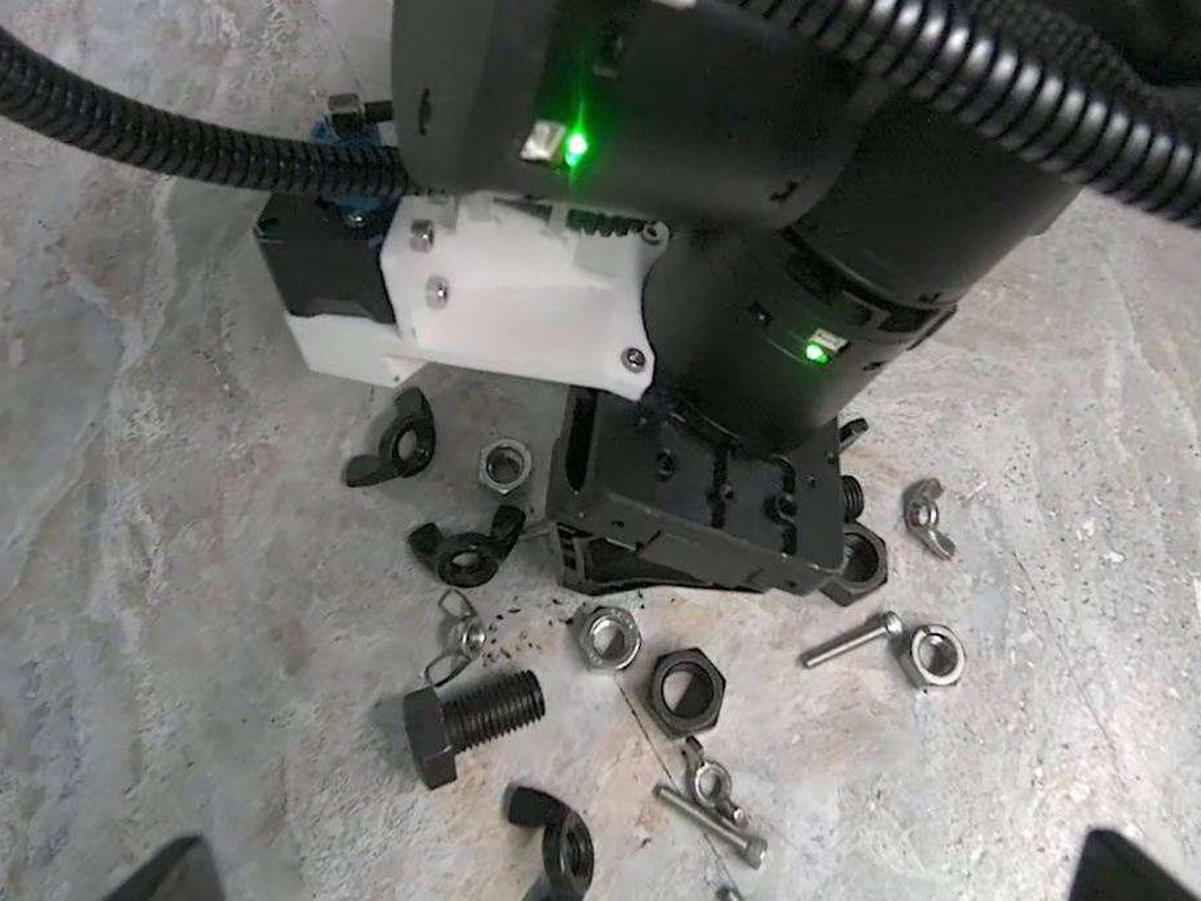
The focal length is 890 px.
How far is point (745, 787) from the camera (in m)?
0.279
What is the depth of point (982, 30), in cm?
10.1
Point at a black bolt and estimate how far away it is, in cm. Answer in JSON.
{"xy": [487, 712], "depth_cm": 26.9}
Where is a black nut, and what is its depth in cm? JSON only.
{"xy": [687, 685], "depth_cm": 29.0}
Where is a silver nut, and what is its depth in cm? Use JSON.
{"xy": [504, 466], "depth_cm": 31.9}
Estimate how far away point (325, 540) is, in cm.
30.2
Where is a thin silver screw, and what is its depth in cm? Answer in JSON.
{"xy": [880, 624], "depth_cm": 30.1}
